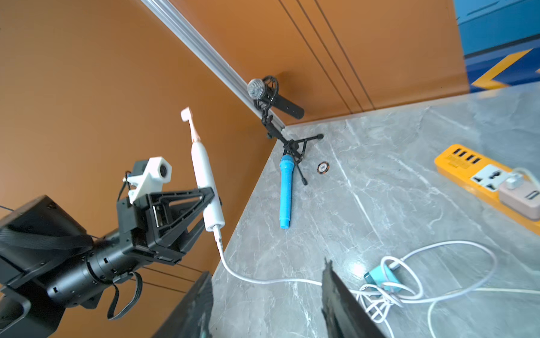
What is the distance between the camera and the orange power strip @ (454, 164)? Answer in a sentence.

The camera is separated from the orange power strip @ (454, 164) by 0.358 meters.

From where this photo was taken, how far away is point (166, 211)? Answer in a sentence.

The depth of point (166, 211) is 0.253 meters.

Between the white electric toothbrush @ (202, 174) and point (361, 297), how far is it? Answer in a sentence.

Going straight from point (361, 297) to the white electric toothbrush @ (202, 174) covers 0.353 meters.

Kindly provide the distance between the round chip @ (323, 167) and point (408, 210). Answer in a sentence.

The distance of the round chip @ (323, 167) from point (408, 210) is about 0.249 meters.

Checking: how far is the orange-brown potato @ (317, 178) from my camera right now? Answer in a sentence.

The camera can't see the orange-brown potato from here.

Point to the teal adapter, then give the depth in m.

(382, 277), 0.353 meters

